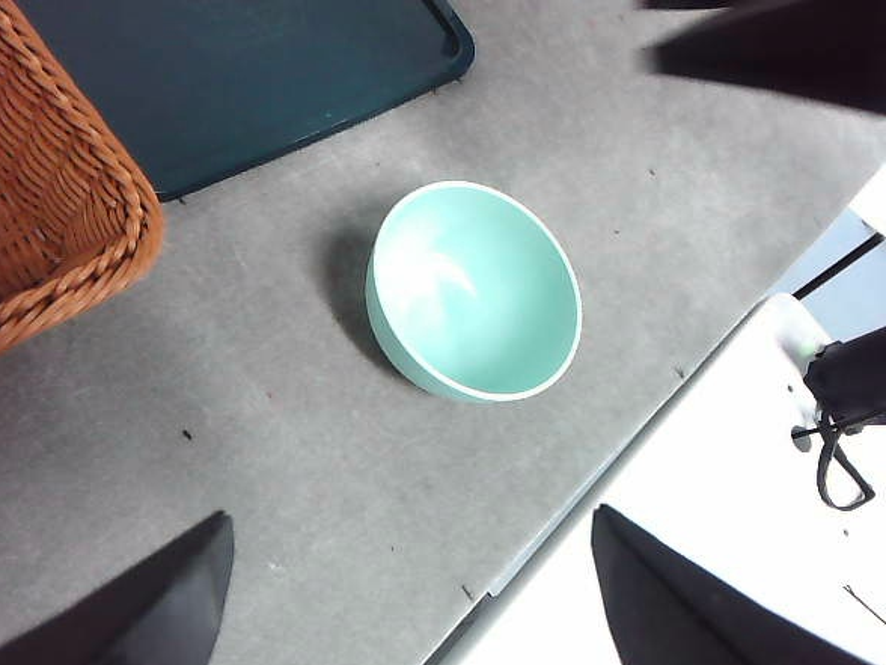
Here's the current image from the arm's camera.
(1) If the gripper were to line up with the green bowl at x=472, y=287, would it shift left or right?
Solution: Right.
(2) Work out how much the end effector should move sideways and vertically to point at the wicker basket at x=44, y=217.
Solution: Left: 0.165 m and up: 0.025 m.
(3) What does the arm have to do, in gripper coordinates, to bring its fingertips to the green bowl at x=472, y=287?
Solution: Right: 0.033 m, down: 0.030 m and forward: 0.296 m.
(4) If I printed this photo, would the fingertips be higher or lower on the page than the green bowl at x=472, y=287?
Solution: Lower.
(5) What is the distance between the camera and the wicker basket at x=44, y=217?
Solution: Around 0.304 m.
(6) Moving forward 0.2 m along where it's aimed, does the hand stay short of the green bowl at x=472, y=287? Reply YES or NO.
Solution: YES.
